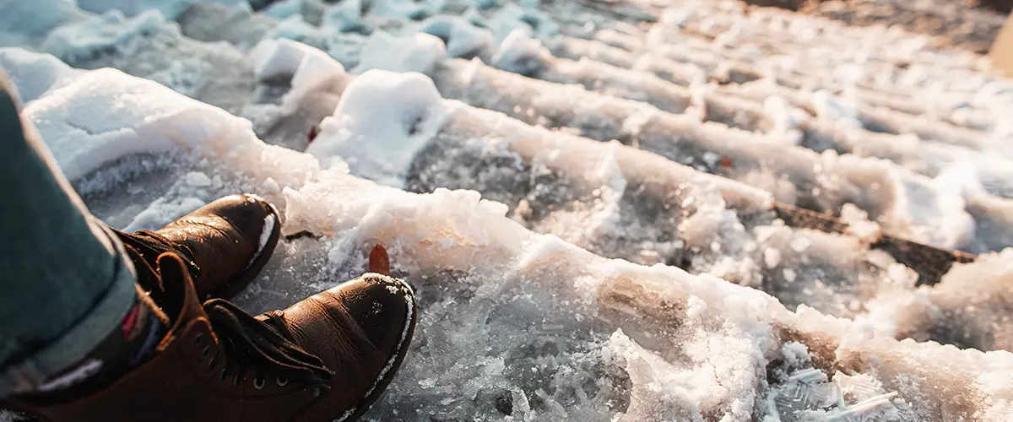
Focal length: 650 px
### Give your best guess for how wide the brown leather boot @ (212, 245) is.
A: 154 millimeters
B: 44 millimeters
C: 82 millimeters
D: 23 millimeters
C

